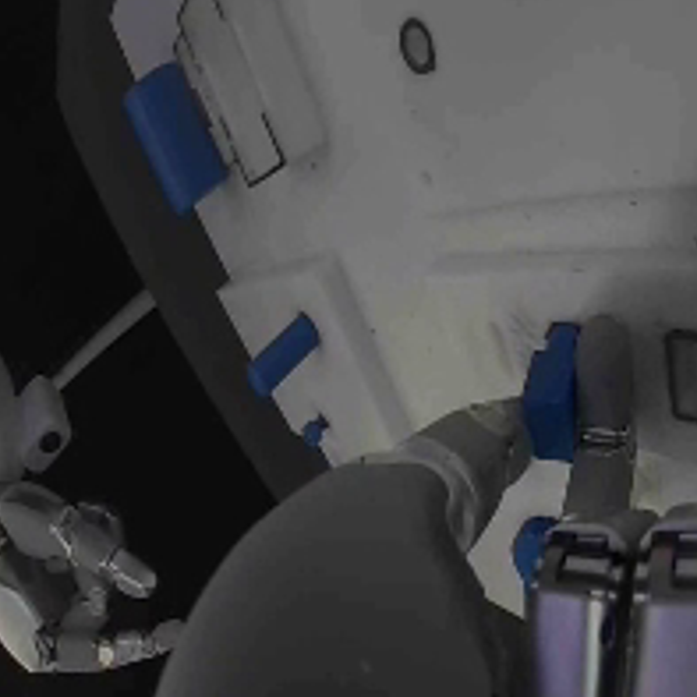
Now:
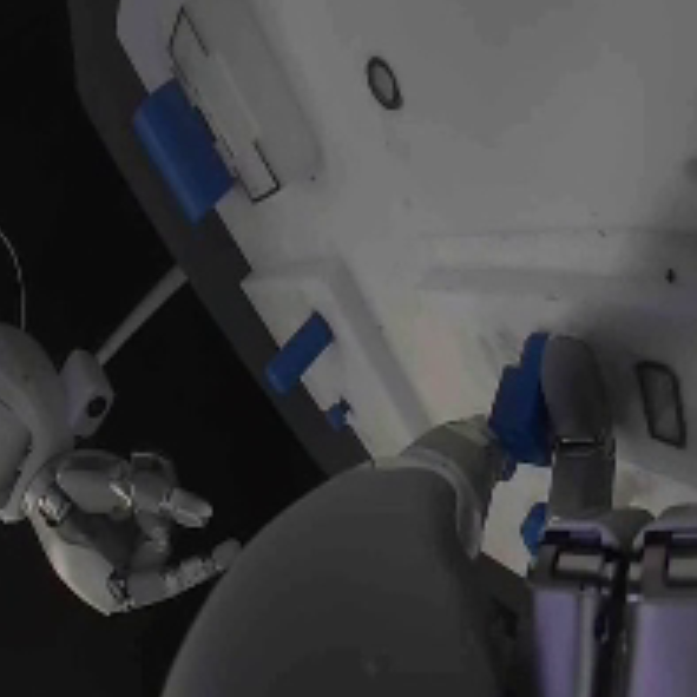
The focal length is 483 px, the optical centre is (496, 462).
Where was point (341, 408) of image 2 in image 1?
[318, 425]
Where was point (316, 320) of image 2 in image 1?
[302, 321]
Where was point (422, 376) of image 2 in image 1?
[411, 385]
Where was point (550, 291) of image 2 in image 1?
[575, 265]
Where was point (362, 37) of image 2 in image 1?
[397, 3]
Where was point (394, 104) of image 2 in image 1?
[426, 68]
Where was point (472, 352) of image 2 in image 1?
[480, 342]
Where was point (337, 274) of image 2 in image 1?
[330, 271]
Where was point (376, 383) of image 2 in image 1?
[362, 392]
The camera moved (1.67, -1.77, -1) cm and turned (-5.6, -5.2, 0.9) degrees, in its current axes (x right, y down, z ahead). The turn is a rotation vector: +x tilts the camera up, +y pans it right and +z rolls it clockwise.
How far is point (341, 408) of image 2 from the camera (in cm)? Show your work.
Match in image 1: (318, 425)
Lens distortion: too large to triangulate
Depth by eye ≈ 30.8 cm
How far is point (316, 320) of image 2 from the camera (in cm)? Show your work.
Match in image 1: (302, 321)
Lens distortion: too large to triangulate
Depth by eye ≈ 23.7 cm
